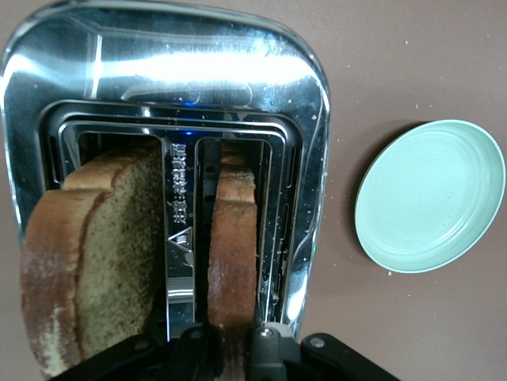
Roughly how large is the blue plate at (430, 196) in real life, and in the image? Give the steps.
Physical span ≈ 19.8 cm
Edge pixels: (369, 256), (489, 136)
Span in the image = sqrt((489 - 369)^2 + (256 - 136)^2) = 170 px
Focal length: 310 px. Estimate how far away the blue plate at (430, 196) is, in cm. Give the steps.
Distance = focal length * physical span / span in the image = 310 * 19.8 / 170 = 36.1 cm
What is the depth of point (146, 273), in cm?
18.9
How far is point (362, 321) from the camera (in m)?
0.45
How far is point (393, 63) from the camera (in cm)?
33.1
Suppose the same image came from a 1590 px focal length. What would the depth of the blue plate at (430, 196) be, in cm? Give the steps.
Distance = focal length * physical span / span in the image = 1590 * 19.8 / 170 = 185.2 cm
